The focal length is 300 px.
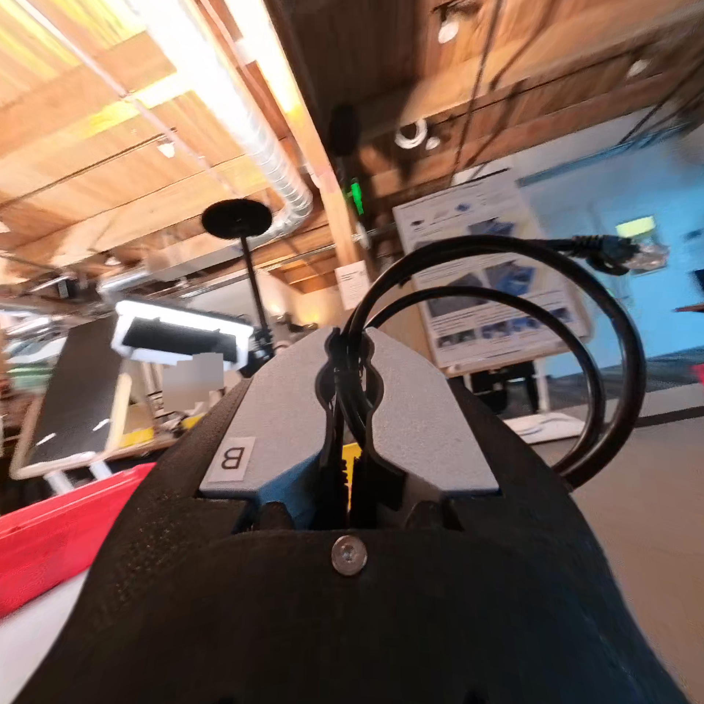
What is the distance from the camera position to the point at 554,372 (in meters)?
4.380

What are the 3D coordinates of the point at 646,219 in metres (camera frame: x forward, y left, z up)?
(4.152, -4.136, 1.858)

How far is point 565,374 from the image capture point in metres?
4.358

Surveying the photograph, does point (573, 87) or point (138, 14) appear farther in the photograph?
point (573, 87)

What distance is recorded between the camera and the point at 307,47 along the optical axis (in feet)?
7.687

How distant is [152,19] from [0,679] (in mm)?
2153

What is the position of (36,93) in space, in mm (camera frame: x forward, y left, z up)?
(2141, 2287, 1872)

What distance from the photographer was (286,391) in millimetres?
90

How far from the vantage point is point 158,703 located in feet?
0.118

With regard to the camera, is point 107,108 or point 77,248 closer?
point 107,108

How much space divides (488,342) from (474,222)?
28.6cm

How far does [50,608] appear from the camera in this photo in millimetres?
391

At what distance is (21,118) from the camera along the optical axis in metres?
2.165

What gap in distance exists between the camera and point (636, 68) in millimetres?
3094

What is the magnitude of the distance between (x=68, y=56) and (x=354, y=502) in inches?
135.01

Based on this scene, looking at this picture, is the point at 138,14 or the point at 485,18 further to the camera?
the point at 485,18

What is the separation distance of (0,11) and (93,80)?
43.3cm

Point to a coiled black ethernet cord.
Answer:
(633, 379)
